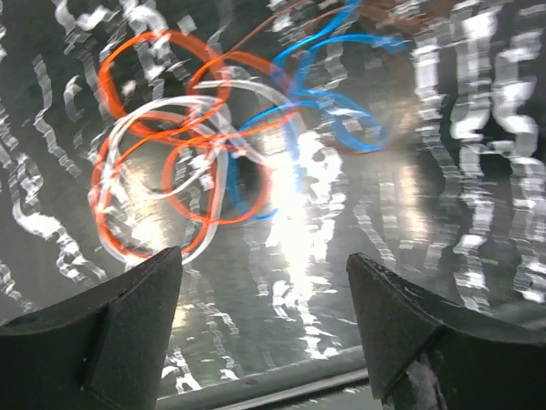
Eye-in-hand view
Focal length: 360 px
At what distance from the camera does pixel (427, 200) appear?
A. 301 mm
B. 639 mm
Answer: A.
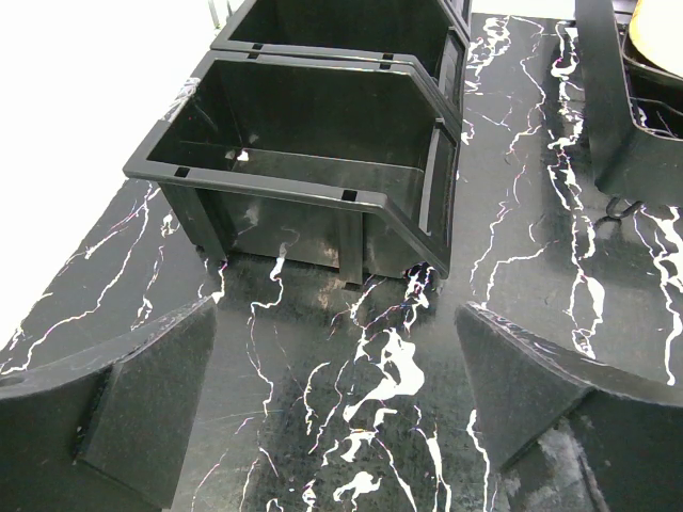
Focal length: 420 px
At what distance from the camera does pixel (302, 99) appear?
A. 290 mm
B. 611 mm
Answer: A.
